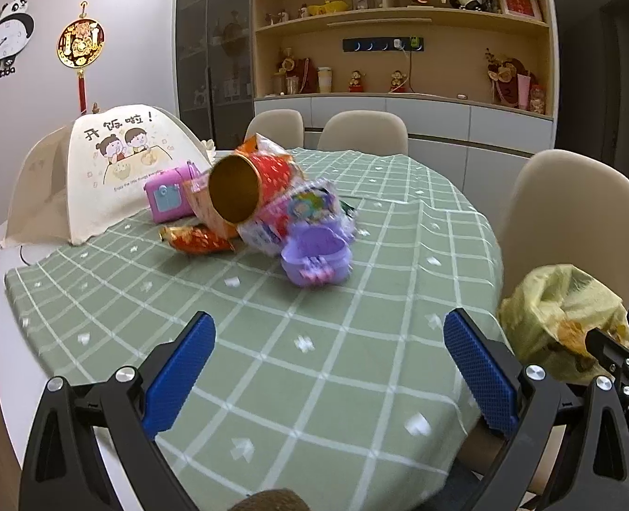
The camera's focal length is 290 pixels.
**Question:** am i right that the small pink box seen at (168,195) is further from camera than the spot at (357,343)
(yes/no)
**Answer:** yes

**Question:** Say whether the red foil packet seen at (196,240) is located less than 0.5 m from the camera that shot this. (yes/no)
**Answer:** yes

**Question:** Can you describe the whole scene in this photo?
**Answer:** A table with a green and white checked cloth has a pile of colorful packets and containers on it, next to a white cover with a cartoon of two children. Beige chairs stand around the table, and a cabinet with shelves of ornaments is behind it. Two black gripper fingers with blue pads reach in from the bottom of the view.

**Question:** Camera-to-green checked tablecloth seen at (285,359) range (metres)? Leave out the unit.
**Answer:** 0.21

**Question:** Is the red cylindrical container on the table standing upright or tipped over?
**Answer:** It is tipped over, with its open end facing the camera.

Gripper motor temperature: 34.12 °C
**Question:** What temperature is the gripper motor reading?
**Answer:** The gripper motor is reading 34.12 °C.

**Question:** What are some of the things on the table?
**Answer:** Snack packets, a red cylinder, a purple container, a pink box, a cartoon-printed cover

